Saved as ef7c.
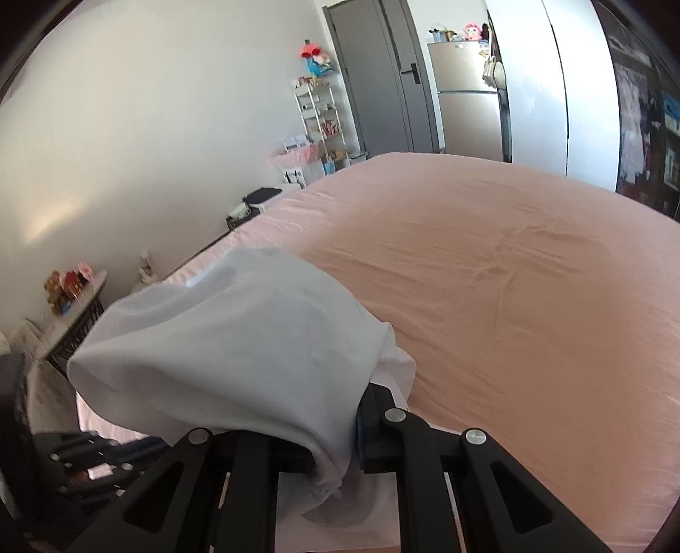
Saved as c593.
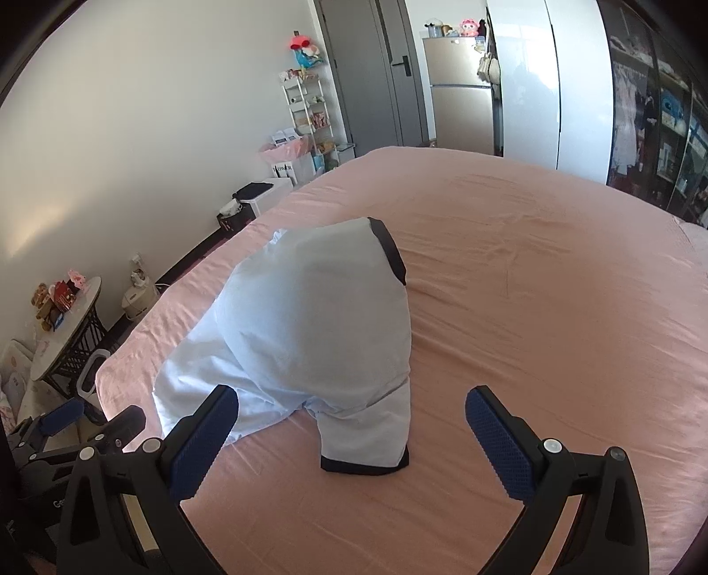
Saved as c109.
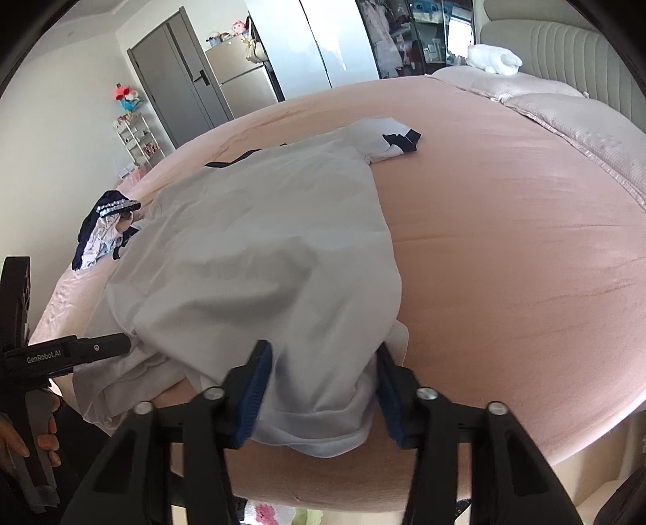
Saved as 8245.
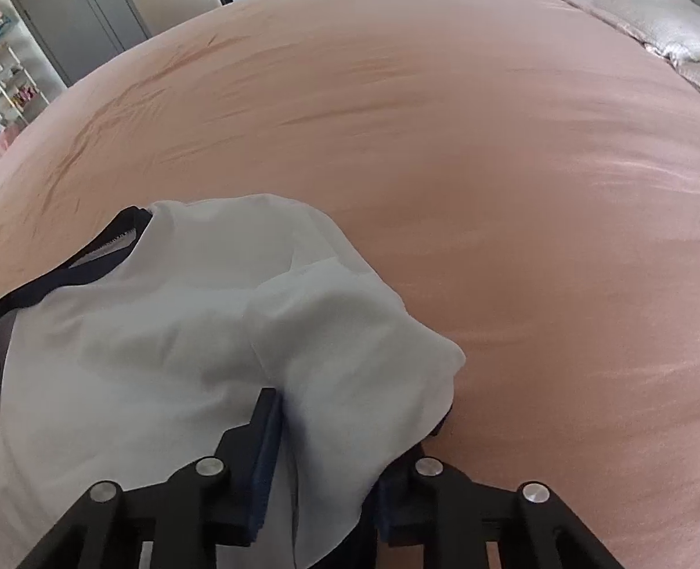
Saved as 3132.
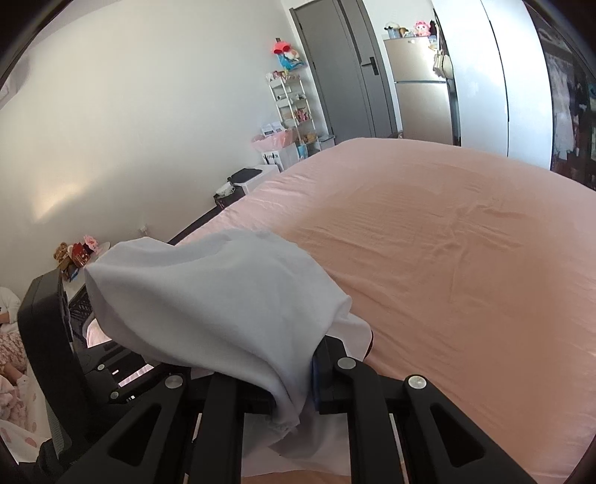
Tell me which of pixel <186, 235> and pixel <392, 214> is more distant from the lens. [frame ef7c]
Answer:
pixel <186, 235>
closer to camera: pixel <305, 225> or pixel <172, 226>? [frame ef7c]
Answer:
pixel <305, 225>
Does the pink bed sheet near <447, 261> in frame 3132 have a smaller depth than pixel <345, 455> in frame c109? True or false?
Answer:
false
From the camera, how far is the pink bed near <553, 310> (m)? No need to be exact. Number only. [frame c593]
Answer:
0.4
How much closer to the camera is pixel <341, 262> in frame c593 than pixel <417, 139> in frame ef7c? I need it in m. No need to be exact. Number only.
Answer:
1.8
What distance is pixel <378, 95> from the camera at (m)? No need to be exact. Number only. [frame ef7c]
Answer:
2.0
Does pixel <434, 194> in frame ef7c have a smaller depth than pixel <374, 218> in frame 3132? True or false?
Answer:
false
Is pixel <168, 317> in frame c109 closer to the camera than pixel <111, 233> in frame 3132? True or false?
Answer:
true
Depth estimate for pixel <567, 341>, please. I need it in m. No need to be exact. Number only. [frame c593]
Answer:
0.3
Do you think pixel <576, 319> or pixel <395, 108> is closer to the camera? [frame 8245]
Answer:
pixel <576, 319>
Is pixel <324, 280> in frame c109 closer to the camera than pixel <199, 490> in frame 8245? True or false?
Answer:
false
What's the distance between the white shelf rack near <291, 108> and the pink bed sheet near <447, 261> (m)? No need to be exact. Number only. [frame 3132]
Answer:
2.2
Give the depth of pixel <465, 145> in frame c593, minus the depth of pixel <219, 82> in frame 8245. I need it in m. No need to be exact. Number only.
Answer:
1.3
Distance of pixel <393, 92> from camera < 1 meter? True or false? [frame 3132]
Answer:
false
